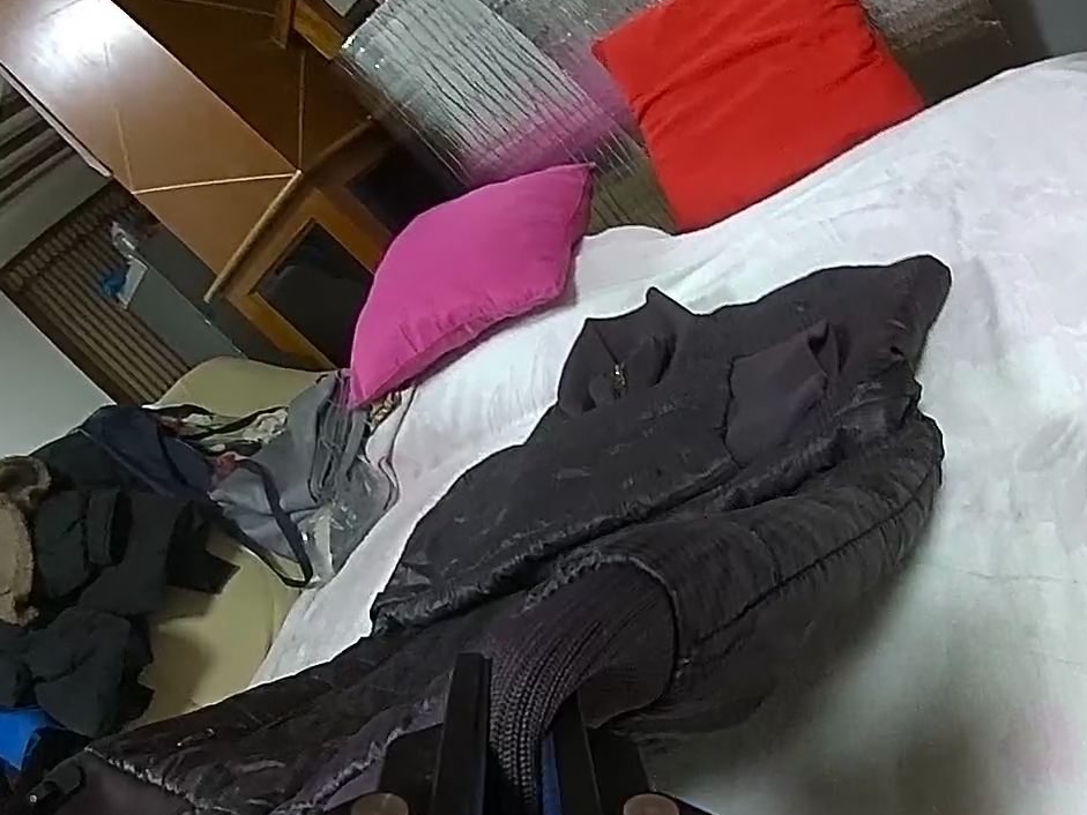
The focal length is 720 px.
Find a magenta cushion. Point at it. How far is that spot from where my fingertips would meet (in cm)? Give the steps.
Where the fingertips would meet: pixel (507, 671), depth ~ 12.9 cm
Magenta cushion: pixel (492, 254), depth ~ 84.7 cm
Ahead = object depth - fingertip depth = 84.7 - 12.9 = 71.8 cm
Right of the fingertips ~ -1.2 cm
Down from the fingertips ~ -30.6 cm
Total distance = sqrt(ahead**2 + right**2 + down**2) = sqrt(71.8**2 + (-1.2)**2 + (-30.6)**2) = 78.1 cm
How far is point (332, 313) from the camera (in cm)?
130.6
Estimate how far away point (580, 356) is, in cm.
70.0
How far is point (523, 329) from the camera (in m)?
0.851
